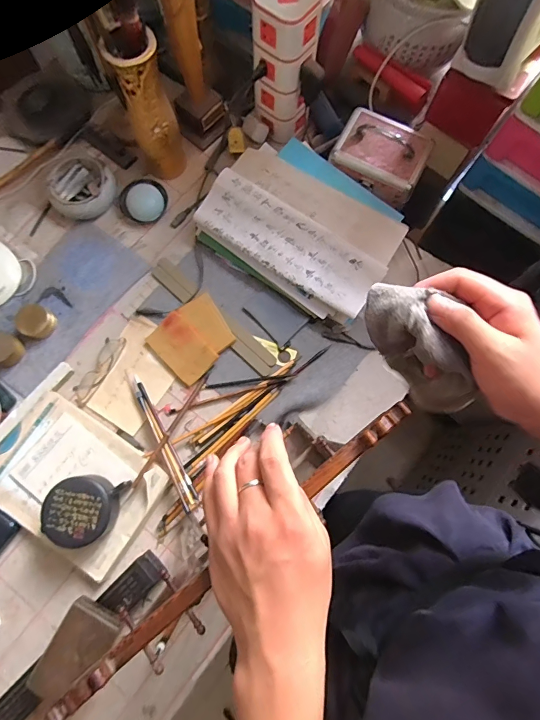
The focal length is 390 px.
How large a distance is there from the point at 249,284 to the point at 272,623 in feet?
1.89

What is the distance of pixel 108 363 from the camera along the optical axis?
70.1cm

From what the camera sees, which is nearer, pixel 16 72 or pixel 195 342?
pixel 195 342

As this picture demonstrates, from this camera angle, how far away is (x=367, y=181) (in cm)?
73.2

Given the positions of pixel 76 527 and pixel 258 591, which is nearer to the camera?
pixel 258 591

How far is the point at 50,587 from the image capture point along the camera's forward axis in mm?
632

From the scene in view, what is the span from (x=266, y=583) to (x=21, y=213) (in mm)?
849

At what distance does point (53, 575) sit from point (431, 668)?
0.59 meters

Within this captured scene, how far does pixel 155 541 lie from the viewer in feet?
2.09

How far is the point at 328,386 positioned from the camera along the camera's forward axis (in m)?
0.70

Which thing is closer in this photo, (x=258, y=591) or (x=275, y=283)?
(x=258, y=591)

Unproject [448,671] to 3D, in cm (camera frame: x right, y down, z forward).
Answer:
(13.3, 23.3, 29.1)

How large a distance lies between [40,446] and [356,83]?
939 millimetres

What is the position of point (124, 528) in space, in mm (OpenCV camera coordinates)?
(-232, 268, 620)

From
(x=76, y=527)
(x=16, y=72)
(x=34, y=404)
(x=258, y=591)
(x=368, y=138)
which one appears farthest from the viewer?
(x=16, y=72)

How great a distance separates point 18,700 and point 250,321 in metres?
0.66

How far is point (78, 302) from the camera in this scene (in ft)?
2.40

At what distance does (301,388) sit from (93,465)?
1.212ft

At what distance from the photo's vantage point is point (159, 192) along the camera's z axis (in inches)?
29.81

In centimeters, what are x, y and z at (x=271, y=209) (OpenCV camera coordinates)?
(0.2, -26.9, 69.5)

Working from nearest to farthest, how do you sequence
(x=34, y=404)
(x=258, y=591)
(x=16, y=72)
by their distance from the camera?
(x=258, y=591) < (x=34, y=404) < (x=16, y=72)

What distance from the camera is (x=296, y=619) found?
0.871 ft

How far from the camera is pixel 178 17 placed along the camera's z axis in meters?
0.62
